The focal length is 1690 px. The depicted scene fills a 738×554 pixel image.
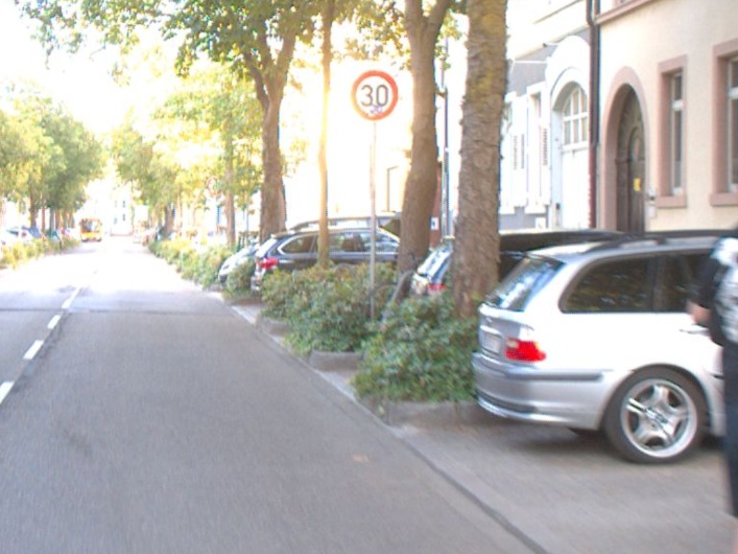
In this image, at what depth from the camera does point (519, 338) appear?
11.6 m

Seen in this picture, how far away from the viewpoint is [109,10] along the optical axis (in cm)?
3876

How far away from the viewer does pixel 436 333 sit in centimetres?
1432

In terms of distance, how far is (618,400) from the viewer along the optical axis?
1148 cm

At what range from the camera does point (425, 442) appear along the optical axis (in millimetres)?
12964

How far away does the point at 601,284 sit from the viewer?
1290cm

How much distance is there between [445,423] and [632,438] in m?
2.38

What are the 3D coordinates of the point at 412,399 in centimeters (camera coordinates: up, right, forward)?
(-95, 34, 1384)

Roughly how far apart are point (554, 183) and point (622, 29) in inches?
211

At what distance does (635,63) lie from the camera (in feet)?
97.8

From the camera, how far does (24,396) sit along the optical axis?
1555cm

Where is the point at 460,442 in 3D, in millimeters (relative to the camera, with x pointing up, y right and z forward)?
(-1176, 674, 12837)

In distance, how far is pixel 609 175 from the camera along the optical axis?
3157cm

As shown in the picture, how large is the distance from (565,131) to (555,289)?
2402 cm

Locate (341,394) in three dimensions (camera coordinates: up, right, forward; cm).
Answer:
(-112, -28, 1699)
